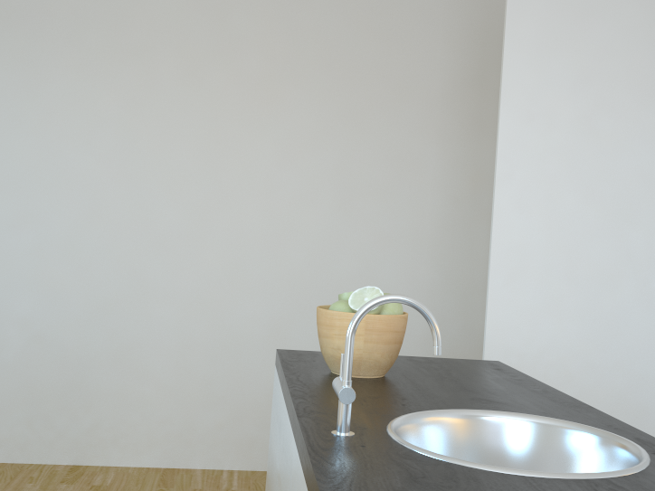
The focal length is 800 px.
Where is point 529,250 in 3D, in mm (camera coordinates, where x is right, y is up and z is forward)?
(784, -21, 3082)

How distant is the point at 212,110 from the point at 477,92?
1.48 meters

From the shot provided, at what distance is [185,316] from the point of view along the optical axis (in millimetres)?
4286

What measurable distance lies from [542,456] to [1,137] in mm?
3566

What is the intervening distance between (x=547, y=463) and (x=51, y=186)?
11.2ft

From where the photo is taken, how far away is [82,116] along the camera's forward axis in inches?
166

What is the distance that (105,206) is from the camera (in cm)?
424

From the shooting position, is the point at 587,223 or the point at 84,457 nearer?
the point at 587,223

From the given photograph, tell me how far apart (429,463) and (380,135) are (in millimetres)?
3418

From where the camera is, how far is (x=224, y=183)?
4300 mm

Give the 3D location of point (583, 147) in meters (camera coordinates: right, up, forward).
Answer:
(1.01, 0.38, 3.10)

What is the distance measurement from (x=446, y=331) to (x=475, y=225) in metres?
0.61

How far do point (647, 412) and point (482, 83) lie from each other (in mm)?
2078

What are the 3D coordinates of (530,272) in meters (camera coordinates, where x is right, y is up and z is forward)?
(0.79, -0.11, 3.08)

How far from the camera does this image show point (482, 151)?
4447 mm

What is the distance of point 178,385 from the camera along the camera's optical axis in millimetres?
4291

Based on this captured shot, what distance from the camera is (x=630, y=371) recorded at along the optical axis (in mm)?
3129

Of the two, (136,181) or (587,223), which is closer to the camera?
(587,223)

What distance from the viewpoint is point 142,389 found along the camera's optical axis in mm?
4271

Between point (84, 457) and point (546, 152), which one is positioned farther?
point (84, 457)

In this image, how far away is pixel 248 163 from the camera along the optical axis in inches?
170
